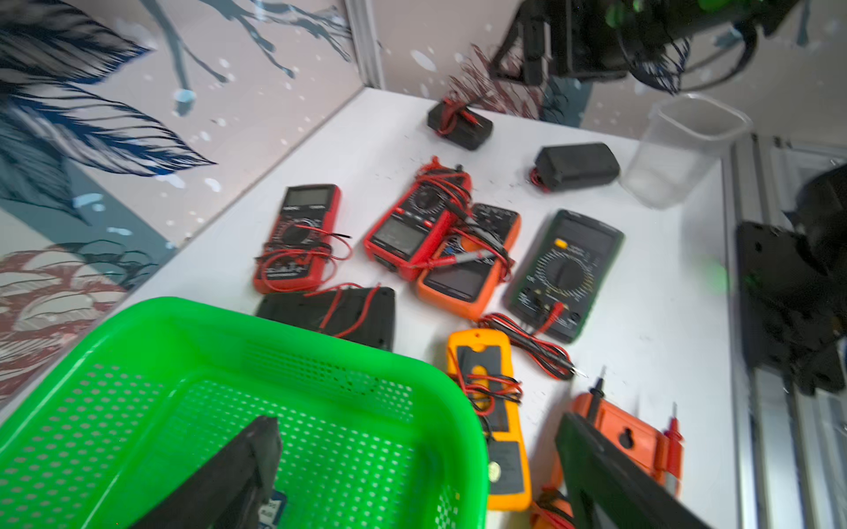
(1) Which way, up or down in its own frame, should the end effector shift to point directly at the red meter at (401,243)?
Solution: down
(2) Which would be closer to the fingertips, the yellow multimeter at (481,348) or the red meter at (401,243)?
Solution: the yellow multimeter
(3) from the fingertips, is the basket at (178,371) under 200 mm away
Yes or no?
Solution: no
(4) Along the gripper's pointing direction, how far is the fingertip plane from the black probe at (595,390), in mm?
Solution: 124 mm
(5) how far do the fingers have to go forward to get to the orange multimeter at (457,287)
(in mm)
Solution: 221 mm
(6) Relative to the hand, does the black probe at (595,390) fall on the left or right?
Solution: right
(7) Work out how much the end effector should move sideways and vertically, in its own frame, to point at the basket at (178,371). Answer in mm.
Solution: left 266 mm and down 166 mm
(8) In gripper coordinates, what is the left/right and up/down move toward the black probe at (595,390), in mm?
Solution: right 158 mm and down 130 mm
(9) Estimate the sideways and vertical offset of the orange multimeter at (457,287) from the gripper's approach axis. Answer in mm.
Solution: right 44 mm and down 90 mm
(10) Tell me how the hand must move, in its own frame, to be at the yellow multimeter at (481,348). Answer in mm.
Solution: right 62 mm, down 118 mm and forward 162 mm
